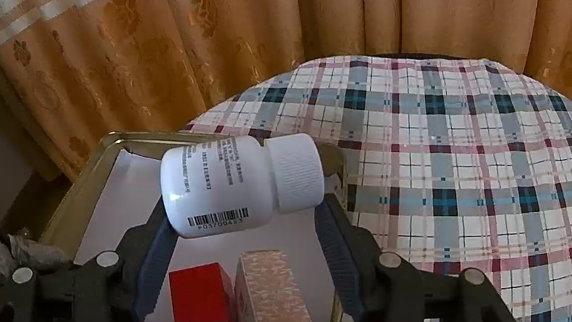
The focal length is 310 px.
The true width of the bottle at pixel 224,185 is 3.3 cm.
The actual distance between the red block at pixel 202,303 and the bottle at pixel 224,185 is close to 9.3 cm.
From where the picture was taken, the red block at pixel 202,303 is about 14.5 cm away.
Taking its longest dimension, the bottle at pixel 224,185 measures about 5.5 cm.
